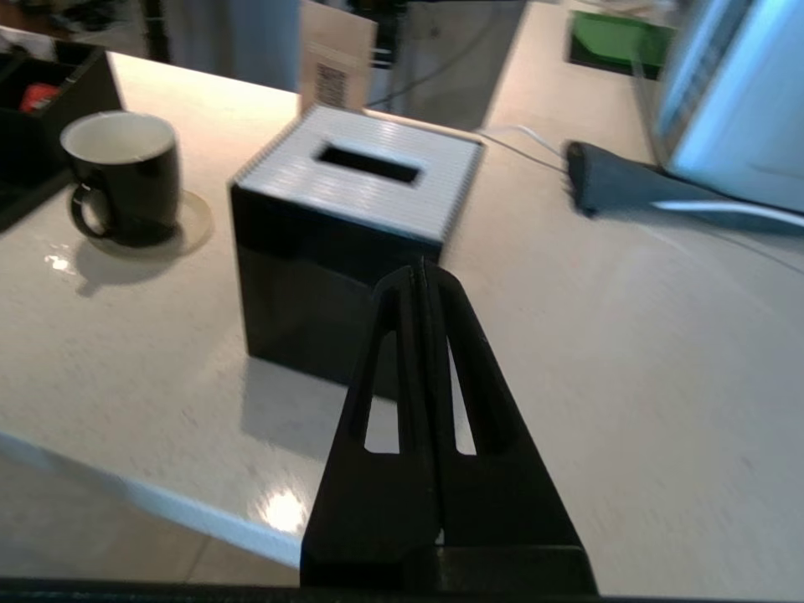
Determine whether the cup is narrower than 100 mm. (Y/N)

Y

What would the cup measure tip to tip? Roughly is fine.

approx. 117 mm

